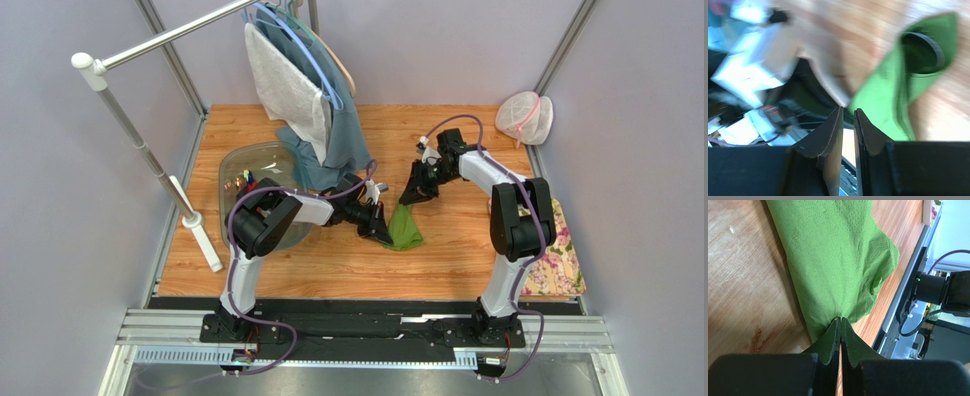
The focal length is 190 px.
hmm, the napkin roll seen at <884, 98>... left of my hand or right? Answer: right
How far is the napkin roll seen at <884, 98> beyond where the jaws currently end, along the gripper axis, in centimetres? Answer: 3.2
